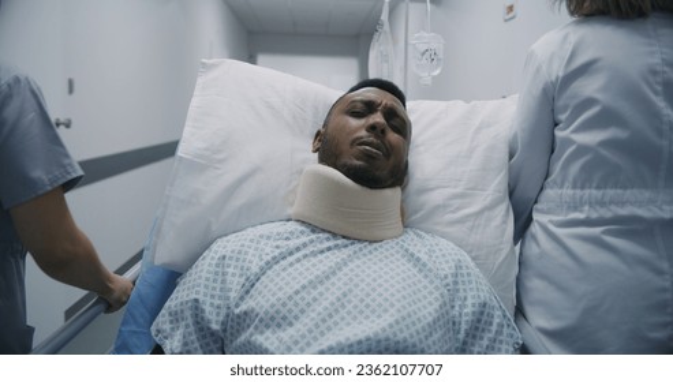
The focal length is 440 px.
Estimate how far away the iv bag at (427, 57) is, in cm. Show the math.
Opposite edges: (426, 31), (426, 84)
True span ≈ 23.2 cm
Span in the image = 84 − 31 = 53 px
Depth = focal length × true span / span in the image = 440 × 23.2 / 53 = 192.6 cm
